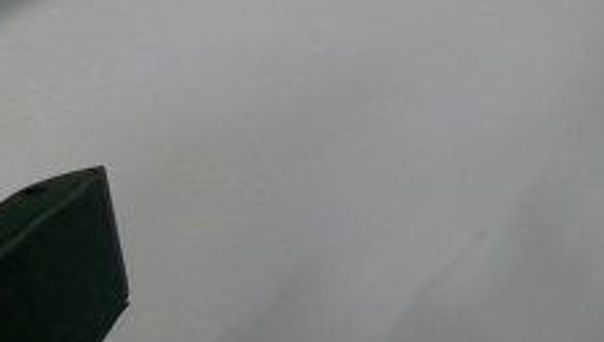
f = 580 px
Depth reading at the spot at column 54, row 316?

Estimated at 7.5 cm.

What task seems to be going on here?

No clear task can be made out, as the view is mostly a plain grey surface.

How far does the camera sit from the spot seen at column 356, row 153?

The depth is 15.0 cm.

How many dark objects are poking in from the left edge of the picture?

Just one

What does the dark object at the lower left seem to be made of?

Possibly plastic, but it's hard to tell

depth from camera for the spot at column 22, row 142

15.9 cm from the camera.

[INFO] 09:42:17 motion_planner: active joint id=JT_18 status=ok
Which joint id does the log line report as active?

The log line reports JT_18 as the active joint id.

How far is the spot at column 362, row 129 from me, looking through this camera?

About 15.5 cm from the camera.

